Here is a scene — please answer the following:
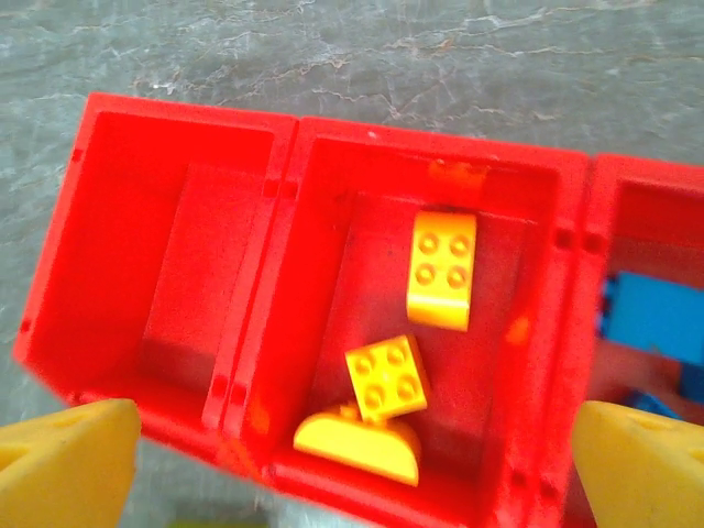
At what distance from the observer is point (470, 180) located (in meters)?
0.194

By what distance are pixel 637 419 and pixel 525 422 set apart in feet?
0.251

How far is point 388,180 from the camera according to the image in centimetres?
22.6

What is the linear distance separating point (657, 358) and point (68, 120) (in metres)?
0.418

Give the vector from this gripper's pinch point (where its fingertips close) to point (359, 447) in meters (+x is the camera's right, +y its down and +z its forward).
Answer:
(0.001, 0.055, 0.114)

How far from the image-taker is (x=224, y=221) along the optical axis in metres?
0.279

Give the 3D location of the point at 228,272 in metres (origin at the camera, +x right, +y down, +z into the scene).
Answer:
(-0.082, 0.007, 0.273)

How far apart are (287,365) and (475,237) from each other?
12.3 centimetres

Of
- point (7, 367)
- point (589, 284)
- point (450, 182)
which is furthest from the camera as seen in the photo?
point (7, 367)

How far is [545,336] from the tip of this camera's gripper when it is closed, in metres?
0.092

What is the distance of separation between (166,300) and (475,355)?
0.197m

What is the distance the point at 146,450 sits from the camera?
0.274m

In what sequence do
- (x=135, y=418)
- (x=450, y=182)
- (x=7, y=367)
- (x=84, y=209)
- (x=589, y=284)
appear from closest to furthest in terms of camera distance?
(x=135, y=418)
(x=589, y=284)
(x=450, y=182)
(x=84, y=209)
(x=7, y=367)

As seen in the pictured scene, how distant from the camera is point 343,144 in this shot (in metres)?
0.186

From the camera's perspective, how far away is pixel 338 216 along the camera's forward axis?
234mm

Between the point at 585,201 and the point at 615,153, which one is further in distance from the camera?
the point at 615,153

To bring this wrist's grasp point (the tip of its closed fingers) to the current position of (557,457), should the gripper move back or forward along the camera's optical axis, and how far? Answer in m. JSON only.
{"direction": "forward", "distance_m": 0.054}

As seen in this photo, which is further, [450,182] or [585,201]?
[450,182]

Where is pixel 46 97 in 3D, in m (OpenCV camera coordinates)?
(-0.244, -0.128, 0.335)

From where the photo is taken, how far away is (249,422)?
182 mm

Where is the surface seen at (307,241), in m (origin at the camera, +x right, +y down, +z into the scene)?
(-0.023, -0.009, 0.202)

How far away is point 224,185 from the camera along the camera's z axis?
0.282 m

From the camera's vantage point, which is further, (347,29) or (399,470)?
(347,29)

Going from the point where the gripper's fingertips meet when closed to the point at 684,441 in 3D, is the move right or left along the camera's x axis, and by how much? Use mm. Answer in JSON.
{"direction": "right", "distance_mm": 55}

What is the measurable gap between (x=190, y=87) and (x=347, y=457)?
0.866ft

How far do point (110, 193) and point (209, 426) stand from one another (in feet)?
0.463

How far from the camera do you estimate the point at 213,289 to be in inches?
10.80
